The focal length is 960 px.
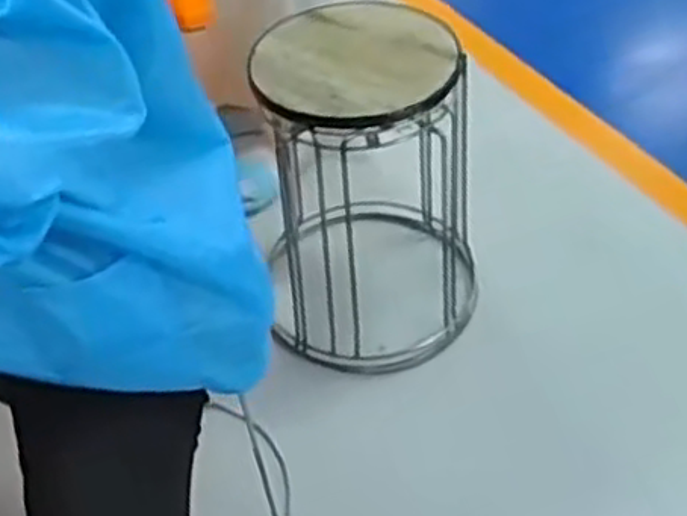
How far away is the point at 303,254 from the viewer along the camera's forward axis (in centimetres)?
140.6

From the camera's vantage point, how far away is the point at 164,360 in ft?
2.772

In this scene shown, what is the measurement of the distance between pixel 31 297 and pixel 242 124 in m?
0.915

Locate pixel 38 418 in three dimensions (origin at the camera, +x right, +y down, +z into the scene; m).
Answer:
(-0.278, 0.146, 0.868)

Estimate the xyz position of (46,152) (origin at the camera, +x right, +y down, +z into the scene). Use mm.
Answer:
(-188, -67, 597)

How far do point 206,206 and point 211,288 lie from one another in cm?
7.2

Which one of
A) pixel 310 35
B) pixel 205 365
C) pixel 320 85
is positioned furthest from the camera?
pixel 310 35

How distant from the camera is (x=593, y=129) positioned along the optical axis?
6.449 feet

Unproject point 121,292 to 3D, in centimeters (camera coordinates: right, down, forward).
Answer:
(-18.8, 2.9, 80.5)

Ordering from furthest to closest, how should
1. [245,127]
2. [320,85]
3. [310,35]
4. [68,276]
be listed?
[245,127] > [310,35] > [320,85] > [68,276]

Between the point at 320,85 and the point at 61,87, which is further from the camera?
the point at 320,85

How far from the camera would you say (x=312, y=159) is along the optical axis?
128.9cm

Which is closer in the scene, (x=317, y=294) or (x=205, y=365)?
(x=205, y=365)

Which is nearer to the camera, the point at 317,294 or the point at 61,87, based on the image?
the point at 61,87

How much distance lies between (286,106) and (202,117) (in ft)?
1.396

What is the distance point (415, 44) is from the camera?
1.376 meters

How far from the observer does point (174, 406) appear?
875 mm

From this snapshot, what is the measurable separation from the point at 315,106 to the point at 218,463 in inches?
20.18

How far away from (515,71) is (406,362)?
0.801 metres

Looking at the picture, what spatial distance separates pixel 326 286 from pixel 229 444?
0.893 ft

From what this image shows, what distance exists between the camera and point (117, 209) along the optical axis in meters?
0.776

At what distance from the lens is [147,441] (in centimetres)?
84.7

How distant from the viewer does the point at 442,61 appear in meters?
1.310
